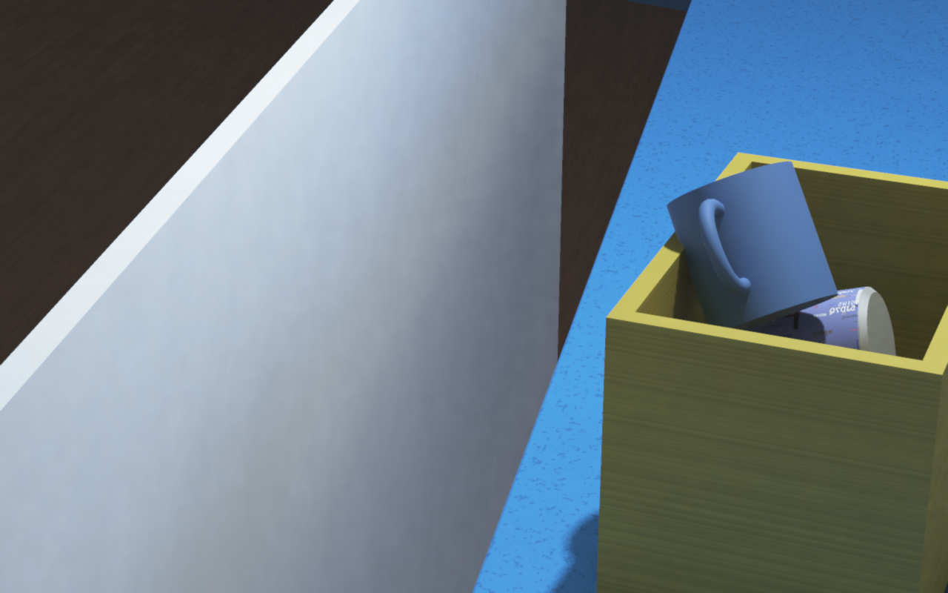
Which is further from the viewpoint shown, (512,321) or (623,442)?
(512,321)

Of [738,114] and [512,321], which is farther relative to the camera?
[512,321]

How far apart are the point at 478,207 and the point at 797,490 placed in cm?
107.6

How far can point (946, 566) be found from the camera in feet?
4.475

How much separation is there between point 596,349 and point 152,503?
1.731 ft

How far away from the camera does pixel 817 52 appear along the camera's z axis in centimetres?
241.2

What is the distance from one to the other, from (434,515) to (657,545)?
2.980 feet

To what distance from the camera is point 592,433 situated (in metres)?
1.570

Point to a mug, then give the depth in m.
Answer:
[752, 247], 1.302 m

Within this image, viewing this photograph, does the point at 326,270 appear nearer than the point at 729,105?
Yes

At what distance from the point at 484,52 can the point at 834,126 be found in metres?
0.380

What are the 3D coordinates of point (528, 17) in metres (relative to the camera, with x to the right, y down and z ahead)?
(0.065, -0.335, 2.495)

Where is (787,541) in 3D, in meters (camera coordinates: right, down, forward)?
(0.189, 0.148, 1.253)

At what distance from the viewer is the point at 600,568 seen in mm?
1312

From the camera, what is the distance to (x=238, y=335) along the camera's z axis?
1423mm

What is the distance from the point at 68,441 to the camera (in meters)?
1.125

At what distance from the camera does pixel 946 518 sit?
1313mm

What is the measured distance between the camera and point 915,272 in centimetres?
146.4
